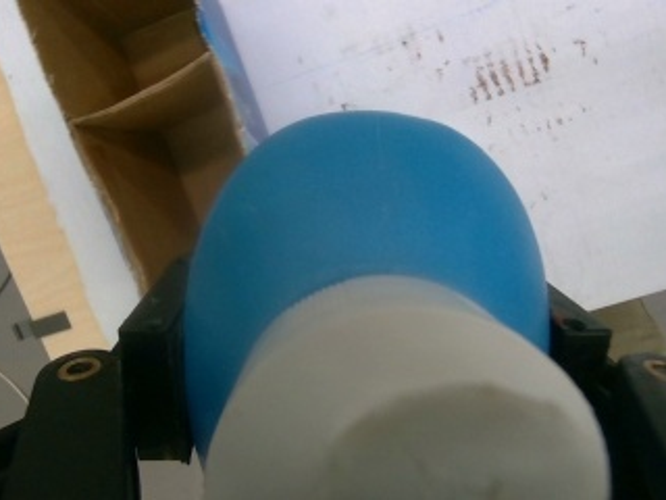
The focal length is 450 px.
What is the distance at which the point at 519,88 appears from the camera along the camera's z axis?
41.9cm

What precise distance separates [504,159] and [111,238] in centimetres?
38.8

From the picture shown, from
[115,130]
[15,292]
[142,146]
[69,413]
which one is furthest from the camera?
[15,292]

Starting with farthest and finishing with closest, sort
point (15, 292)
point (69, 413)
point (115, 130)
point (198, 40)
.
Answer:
1. point (15, 292)
2. point (198, 40)
3. point (115, 130)
4. point (69, 413)

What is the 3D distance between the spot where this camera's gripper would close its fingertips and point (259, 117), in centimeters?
30.6

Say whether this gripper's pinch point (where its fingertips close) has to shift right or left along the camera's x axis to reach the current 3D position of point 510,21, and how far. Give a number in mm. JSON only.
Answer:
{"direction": "right", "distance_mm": 155}

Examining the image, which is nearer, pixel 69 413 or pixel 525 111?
pixel 69 413

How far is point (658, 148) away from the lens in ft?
1.413

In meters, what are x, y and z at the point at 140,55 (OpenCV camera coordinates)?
(-0.177, -0.179, 0.401)

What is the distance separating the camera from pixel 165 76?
15.95 inches

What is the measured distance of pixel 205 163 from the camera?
16.74 inches

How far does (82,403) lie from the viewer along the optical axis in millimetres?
70

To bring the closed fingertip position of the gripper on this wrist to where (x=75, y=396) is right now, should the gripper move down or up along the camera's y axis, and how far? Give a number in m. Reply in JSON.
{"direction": "down", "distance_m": 0.017}

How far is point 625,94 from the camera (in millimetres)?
421

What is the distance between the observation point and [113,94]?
1.108ft

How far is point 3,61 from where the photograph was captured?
40.8cm

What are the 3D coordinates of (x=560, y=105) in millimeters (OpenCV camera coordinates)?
(204, -130, 422)

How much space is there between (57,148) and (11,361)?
104.2cm

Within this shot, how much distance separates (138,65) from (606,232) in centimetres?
46.4

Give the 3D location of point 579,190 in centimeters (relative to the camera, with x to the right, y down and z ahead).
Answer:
(22.8, -5.5, 43.6)

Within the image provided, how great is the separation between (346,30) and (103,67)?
210mm

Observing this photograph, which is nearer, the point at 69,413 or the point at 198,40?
the point at 69,413

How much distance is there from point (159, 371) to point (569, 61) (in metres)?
0.452

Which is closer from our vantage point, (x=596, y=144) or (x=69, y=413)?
(x=69, y=413)

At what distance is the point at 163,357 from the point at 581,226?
1.472 feet

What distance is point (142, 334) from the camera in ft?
0.271

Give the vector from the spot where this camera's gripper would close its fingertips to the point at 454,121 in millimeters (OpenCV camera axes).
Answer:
(110, -125, 309)
